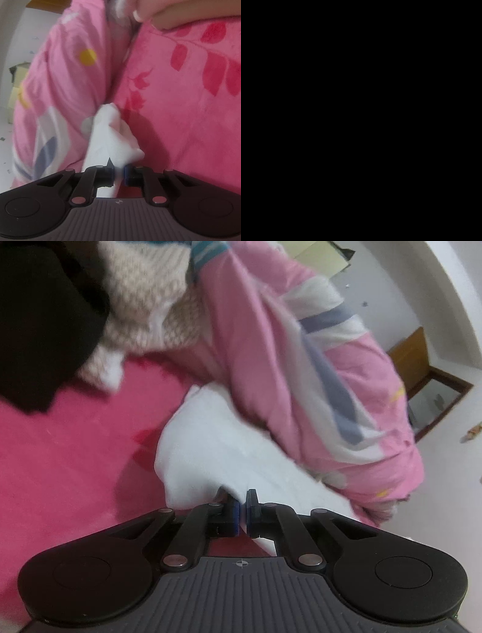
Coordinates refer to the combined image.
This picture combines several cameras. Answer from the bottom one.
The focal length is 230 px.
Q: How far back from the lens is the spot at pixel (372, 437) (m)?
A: 0.441 meters
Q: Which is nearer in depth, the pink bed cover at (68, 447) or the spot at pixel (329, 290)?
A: The pink bed cover at (68, 447)
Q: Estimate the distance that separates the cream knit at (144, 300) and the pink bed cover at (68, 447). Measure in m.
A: 0.162 meters
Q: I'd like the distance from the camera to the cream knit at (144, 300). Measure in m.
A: 0.193 meters
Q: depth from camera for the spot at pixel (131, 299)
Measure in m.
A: 0.187 meters
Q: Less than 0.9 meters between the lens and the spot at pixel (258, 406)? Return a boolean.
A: True
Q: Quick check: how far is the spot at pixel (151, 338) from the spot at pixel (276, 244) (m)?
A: 0.312 meters
